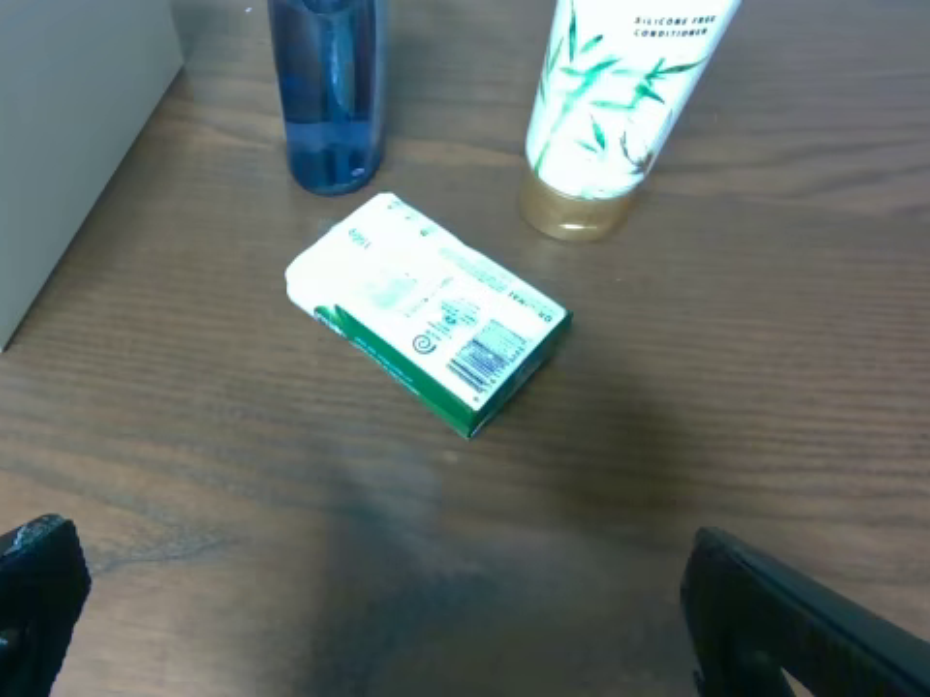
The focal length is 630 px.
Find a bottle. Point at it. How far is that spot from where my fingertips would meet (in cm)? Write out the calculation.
Where the fingertips would meet: pixel (372, 576), depth: about 9.5 cm
Bottle: pixel (632, 47), depth: about 19.3 cm
Ahead = object depth - fingertip depth = 19.3 - 9.5 = 9.8 cm
Right of the fingertips: about 8.0 cm
Down from the fingertips: about -12.7 cm
Total distance = sqrt(ahead^2 + right^2 + down^2) = sqrt(9.8^2 + 8.0^2 + (-12.7)^2) = 17.9 cm
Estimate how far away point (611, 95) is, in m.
0.21
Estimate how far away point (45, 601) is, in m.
0.08
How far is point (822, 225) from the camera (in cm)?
27.5
